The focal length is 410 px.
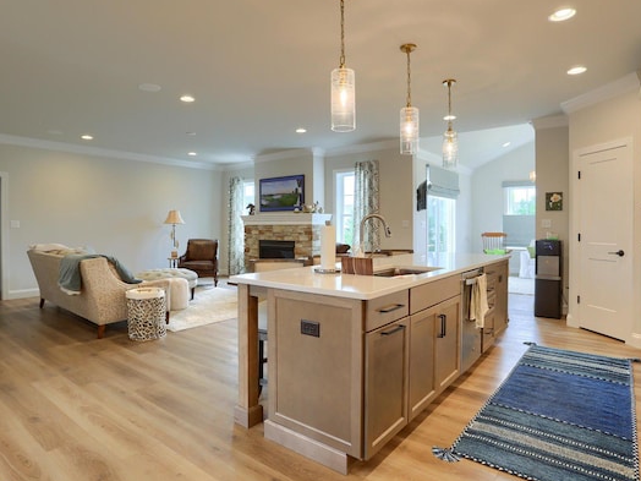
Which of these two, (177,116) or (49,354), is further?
(177,116)

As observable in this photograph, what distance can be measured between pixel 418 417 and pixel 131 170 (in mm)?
7353

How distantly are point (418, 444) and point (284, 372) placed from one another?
0.83m

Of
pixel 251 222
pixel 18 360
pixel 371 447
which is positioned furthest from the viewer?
pixel 251 222

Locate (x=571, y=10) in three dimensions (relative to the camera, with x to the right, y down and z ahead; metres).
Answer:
(1.67, -1.53, 2.81)

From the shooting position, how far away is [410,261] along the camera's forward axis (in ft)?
11.5

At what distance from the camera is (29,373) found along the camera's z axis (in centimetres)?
310

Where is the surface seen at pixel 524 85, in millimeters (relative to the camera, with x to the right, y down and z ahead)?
(2067, -1579, 4255)

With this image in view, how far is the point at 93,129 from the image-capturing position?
5.91m

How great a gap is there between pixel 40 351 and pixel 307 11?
3.70m

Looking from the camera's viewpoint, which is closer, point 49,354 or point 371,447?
point 371,447

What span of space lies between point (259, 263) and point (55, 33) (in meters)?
2.30

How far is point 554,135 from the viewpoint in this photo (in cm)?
551

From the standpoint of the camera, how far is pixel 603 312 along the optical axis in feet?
14.8

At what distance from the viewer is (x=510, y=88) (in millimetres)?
4353

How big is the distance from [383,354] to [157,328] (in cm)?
300

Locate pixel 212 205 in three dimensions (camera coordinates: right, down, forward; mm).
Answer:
(-2551, -829, 9452)

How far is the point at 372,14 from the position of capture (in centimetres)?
278

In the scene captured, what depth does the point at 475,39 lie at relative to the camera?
10.5ft

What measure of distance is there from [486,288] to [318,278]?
182cm

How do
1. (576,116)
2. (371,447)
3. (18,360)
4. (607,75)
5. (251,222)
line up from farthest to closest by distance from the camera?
(251,222)
(576,116)
(607,75)
(18,360)
(371,447)

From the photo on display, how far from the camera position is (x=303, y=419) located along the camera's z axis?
2.06 m

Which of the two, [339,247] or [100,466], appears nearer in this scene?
[100,466]
